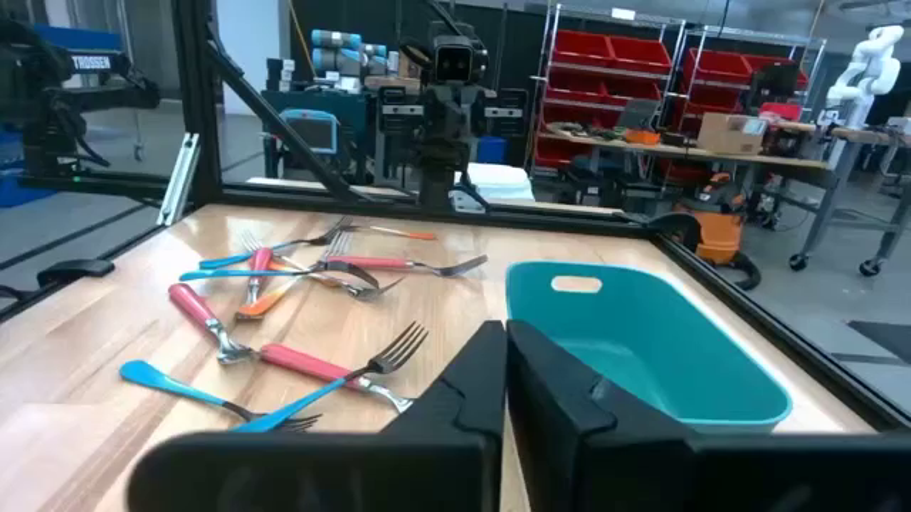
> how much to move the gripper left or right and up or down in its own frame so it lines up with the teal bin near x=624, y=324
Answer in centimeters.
14 to the right and 15 down
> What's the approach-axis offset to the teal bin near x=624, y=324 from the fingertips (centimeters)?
27
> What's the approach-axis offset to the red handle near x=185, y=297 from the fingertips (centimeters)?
29
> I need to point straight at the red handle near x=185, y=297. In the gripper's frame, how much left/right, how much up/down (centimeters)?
27 to the left and 13 down
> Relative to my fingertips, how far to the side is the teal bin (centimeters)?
14 to the right
